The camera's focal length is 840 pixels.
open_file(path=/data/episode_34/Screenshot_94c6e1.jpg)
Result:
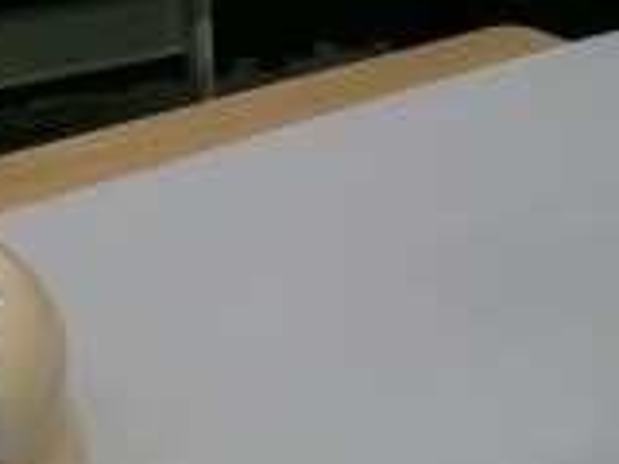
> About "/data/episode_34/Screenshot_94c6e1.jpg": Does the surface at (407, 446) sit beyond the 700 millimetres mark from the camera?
no
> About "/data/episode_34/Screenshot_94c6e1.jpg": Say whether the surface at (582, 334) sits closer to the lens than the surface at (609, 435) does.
no
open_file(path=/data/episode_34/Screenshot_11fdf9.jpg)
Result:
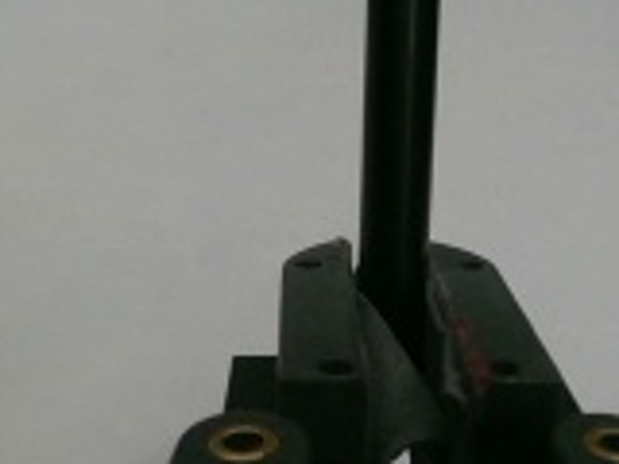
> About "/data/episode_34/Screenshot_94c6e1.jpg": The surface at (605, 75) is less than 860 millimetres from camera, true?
yes
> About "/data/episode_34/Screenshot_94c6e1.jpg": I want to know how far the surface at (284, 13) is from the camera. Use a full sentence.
The surface at (284, 13) sits 2306 millimetres from the camera.
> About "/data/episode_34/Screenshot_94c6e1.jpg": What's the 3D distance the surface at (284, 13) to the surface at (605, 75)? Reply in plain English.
Straight-line distance, the surface at (284, 13) to the surface at (605, 75): 1814 millimetres.
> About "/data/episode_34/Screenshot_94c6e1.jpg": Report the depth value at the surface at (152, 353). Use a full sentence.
The surface at (152, 353) has a depth from the camera of 310 millimetres.
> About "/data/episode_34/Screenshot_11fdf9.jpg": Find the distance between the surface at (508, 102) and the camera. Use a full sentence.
The picture puts the surface at (508, 102) at a depth of 209 millimetres.
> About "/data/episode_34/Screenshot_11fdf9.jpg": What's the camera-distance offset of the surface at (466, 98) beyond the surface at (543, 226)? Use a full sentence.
The surface at (466, 98) sits deeper in the scene than the surface at (543, 226), by 32 millimetres.
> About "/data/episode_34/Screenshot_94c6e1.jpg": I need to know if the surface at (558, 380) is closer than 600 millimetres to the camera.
yes
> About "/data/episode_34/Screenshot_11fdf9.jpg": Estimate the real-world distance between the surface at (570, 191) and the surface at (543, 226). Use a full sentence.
The distance from the surface at (570, 191) to the surface at (543, 226) is 14 millimetres.
